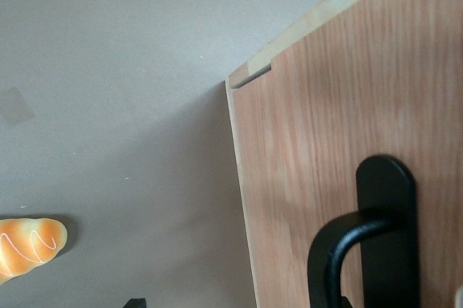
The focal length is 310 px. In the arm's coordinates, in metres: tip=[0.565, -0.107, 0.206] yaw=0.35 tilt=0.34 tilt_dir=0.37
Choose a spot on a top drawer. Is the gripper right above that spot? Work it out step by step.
Top drawer: pixel (337, 151)
Going straight down, the gripper lands at: (187, 209)
Offset right in the image ≈ 0.055 m
Offset up in the image ≈ 0.069 m
Image right, in the arm's axes = (cos(yaw), sin(yaw)) = (cos(0.35), sin(0.35)) = (0.939, 0.343)
Image up, in the arm's axes = (-sin(yaw), cos(yaw)) = (-0.343, 0.939)
Move = offset right × image right + offset up × image up = 0.055 × (0.939, 0.343) + 0.069 × (-0.343, 0.939) = (0.028, 0.084) m
Goal = tip + move = (0.565, -0.107) + (0.028, 0.084) = (0.593, -0.023) m
Length of the move = √(0.028² + 0.084²) = 0.089 m
Lined up (within 0.02 m)? 0.089 ≥ 0.02, so no
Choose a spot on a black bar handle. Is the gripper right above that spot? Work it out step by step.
Black bar handle: pixel (337, 265)
Going straight down, the gripper lands at: (187, 209)
Offset right in the image ≈ 0.027 m
Offset up in the image ≈ 0.028 m (as if seen from straight overhead; perspective puts the point's pixel below the landing spot)
Image right, in the arm's axes = (cos(yaw), sin(yaw)) = (cos(0.35), sin(0.35)) = (0.939, 0.343)
Image up, in the arm's axes = (-sin(yaw), cos(yaw)) = (-0.343, 0.939)
Move = offset right × image right + offset up × image up = 0.027 × (0.939, 0.343) + 0.028 × (-0.343, 0.939) = (0.016, 0.036) m
Goal = tip + move = (0.565, -0.107) + (0.016, 0.036) = (0.581, -0.071) m
Length of the move = √(0.016² + 0.036²) = 0.039 m
Lined up (within 0.02 m)? 0.039 ≥ 0.02, so no
